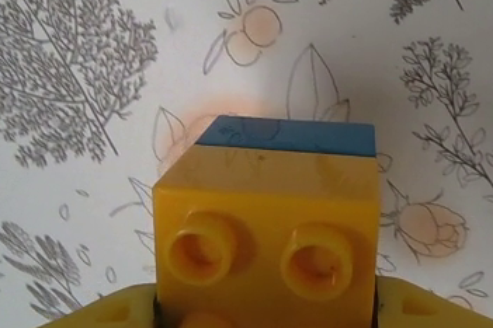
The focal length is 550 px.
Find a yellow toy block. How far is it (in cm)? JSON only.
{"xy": [266, 231], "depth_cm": 7.8}
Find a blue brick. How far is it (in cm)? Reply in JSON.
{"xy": [228, 132], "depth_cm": 10.9}
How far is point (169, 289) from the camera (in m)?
0.082
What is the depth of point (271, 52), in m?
0.147
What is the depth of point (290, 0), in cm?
14.3
